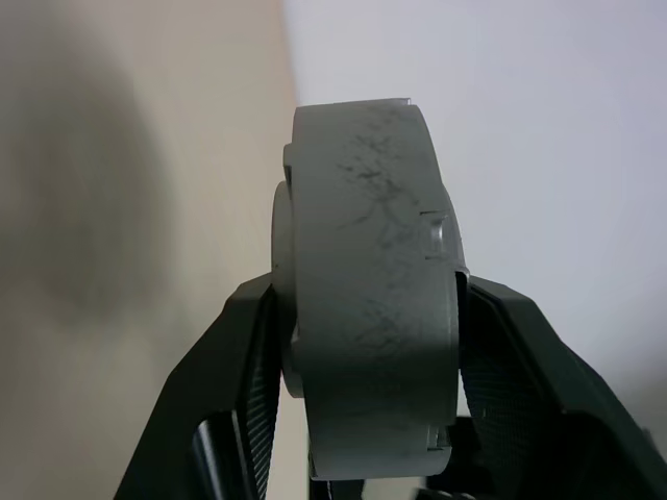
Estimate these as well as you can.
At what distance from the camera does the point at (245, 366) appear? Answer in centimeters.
6.5 cm

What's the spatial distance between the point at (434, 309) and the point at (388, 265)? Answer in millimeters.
11 mm

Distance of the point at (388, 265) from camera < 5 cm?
no

